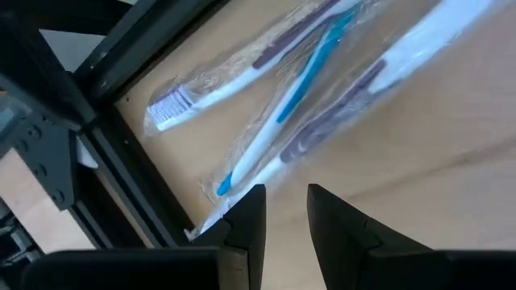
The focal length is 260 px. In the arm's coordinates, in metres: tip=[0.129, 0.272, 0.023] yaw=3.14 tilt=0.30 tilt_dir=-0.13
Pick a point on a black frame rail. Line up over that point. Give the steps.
Black frame rail: pixel (137, 201)
Where the gripper would land: (298, 164)
Gap right in the image ≈ -0.099 m
Gap up in the image ≈ -0.031 m
Image right, in the arm's axes = (cos(yaw), sin(yaw)) = (cos(3.14), sin(3.14)) = (-1.000, 0.002)
Image up, in the arm's axes = (-sin(yaw), cos(yaw)) = (-0.002, -1.000)
Move = gap right · image right + gap up · image up = -0.099 · (-1.000, 0.002) + (-0.031) · (-0.002, -1.000) = (0.099, 0.031) m
New position = tip + move = (0.129, 0.272) + (0.099, 0.031) = (0.228, 0.303) m
Length of the move = √(0.099² + 0.031²) = 0.104 m
Lined up before the move (within 0.02 m)? 0.104 ≥ 0.02, so no
